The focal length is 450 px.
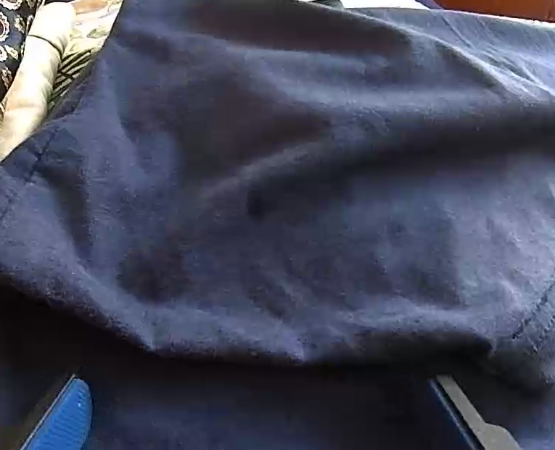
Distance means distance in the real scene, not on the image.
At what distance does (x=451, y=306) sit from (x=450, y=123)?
94 millimetres

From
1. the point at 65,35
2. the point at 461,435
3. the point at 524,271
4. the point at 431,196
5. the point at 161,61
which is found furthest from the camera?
the point at 65,35

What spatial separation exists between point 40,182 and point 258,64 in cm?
11.6

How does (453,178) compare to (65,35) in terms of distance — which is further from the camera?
(65,35)

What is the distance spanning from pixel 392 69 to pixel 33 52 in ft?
0.627

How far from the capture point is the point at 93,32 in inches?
35.73

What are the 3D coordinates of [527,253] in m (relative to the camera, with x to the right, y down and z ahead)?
(0.088, 0.008, 0.140)

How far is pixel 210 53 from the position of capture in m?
0.211

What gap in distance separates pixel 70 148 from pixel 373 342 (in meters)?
0.127

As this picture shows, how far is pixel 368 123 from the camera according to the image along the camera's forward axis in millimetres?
181

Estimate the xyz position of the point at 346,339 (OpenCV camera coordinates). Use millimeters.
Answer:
(19, 31, 118)

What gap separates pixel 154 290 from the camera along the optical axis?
0.128 meters

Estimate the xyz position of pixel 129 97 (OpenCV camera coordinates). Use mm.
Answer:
(-64, -57, 184)

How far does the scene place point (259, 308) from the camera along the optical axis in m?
0.125

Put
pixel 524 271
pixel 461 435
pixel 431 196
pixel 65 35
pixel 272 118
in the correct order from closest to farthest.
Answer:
pixel 461 435
pixel 524 271
pixel 431 196
pixel 272 118
pixel 65 35

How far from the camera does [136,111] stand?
177 mm

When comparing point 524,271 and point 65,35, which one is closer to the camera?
point 524,271

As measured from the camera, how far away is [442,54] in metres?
0.216

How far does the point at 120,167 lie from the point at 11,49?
86mm

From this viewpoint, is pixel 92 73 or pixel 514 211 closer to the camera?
pixel 514 211

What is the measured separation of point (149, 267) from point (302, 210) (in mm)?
53

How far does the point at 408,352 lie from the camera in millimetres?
120

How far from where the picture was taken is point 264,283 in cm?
13.1
